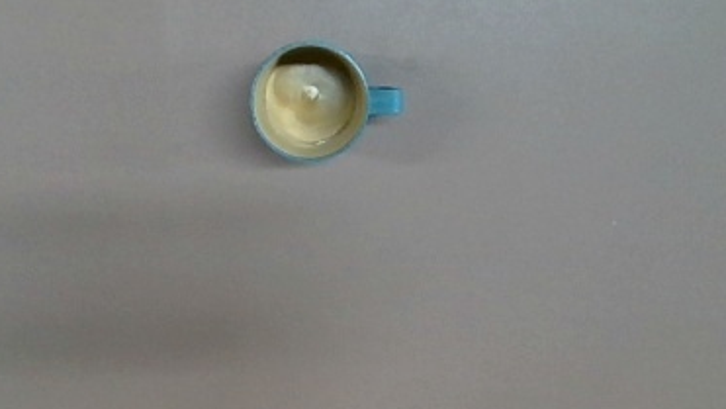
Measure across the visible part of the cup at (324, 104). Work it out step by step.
True size ≈ 8.9 cm
Edges: (286, 47), (350, 143)
Apparent size = √((350 - 286)² + (143 - 47)²) = 115 px
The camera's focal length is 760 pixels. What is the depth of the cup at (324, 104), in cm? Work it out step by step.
Distance = focal length · true size / apparent size = 760 · 8.9 / 115 = 58.8 cm
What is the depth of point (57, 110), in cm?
62.5
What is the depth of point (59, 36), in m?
0.610
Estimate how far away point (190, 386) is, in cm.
68.3
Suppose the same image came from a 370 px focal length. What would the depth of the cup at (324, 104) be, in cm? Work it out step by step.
Distance = focal length · true size / apparent size = 370 · 8.9 / 115 = 28.6 cm
